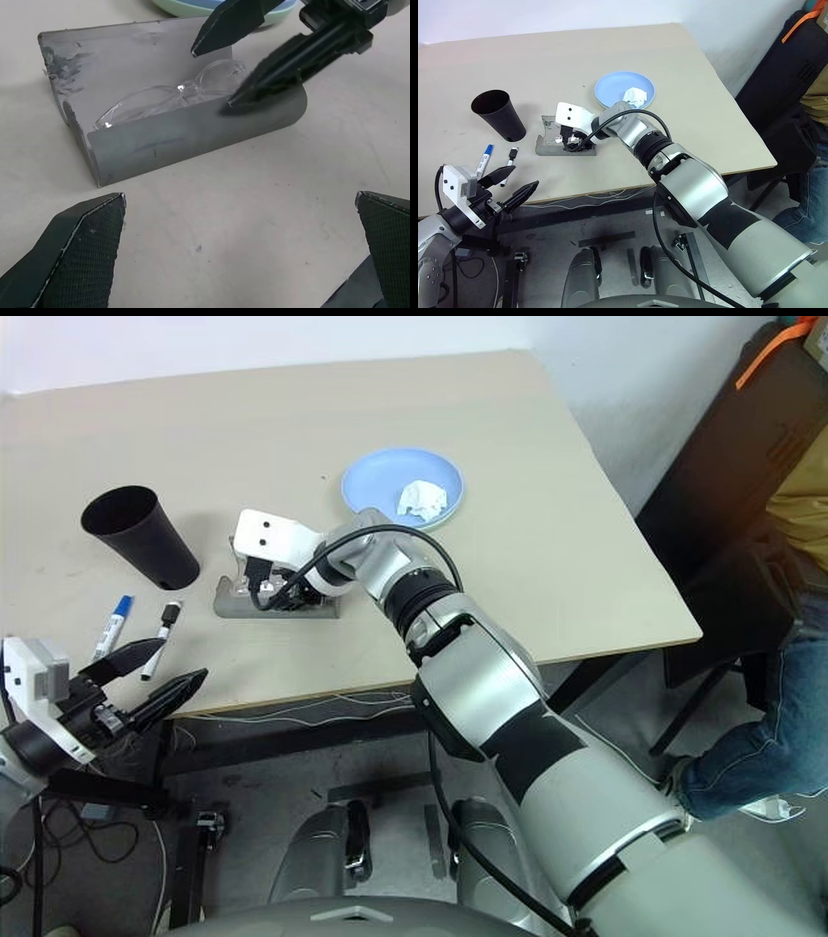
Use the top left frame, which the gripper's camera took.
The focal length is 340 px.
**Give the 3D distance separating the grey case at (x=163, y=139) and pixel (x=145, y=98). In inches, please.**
approximately 3.0 inches

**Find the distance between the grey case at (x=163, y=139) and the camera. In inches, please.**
approximately 7.5 inches

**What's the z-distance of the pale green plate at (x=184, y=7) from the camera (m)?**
approximately 0.345 metres

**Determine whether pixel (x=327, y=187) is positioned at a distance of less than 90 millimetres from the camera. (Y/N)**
N

